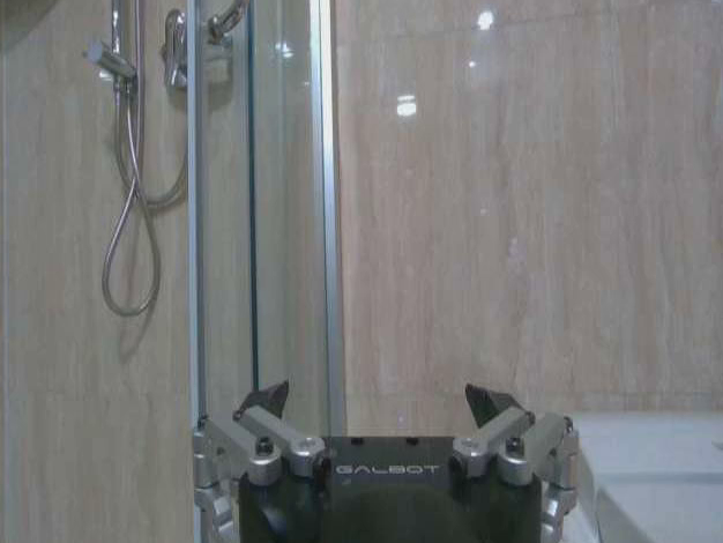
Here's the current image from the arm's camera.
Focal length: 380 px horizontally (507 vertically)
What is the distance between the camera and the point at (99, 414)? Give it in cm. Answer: 89.4 cm
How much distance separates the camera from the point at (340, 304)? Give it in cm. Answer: 84.5 cm
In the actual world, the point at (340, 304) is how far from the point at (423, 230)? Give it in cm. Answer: 22.6 cm
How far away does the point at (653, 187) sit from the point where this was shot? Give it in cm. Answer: 77.2 cm
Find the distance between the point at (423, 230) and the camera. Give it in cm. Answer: 85.0 cm
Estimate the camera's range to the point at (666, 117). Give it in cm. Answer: 78.3 cm
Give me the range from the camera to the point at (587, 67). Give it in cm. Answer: 78.2 cm
